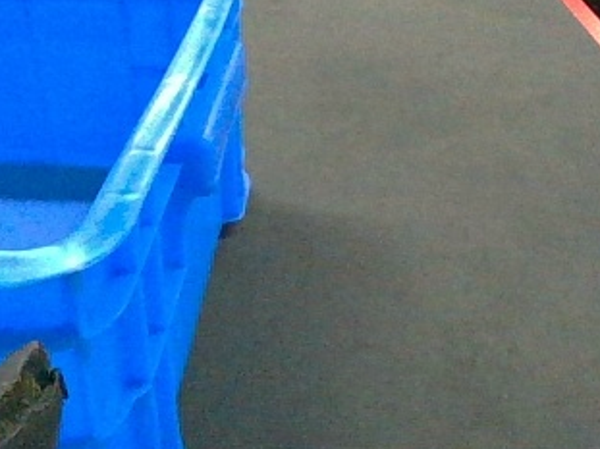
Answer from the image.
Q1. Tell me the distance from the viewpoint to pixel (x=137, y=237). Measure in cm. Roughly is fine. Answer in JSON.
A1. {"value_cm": 25}

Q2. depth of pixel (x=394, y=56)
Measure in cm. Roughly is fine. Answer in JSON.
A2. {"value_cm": 81}

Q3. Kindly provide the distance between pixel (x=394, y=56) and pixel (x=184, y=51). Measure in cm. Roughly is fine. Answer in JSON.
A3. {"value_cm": 51}

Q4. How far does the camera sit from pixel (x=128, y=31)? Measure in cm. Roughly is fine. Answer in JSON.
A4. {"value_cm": 49}

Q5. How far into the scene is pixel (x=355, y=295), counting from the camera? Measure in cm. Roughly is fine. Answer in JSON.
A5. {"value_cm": 46}

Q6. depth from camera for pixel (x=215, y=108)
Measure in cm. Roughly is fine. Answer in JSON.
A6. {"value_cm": 35}

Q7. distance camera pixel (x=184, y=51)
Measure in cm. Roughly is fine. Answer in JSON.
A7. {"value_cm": 33}

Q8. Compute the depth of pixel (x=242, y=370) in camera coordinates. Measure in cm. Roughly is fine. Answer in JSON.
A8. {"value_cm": 41}

